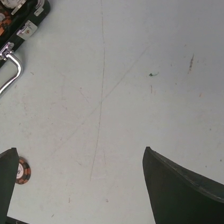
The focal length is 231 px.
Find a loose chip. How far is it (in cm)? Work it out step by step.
Pixel: (23, 171)
Opposite edges: (22, 184), (26, 160)
Apparent span = sqrt((26 - 22)^2 + (184 - 160)^2) = 24 px
Physical span: about 3.9 cm
Distance from the camera = focal length * physical span / apparent span = 231 * 3.9 / 24 = 37.5 cm
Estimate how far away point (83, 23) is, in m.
0.34
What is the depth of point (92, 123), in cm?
33.2
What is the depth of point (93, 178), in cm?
33.1
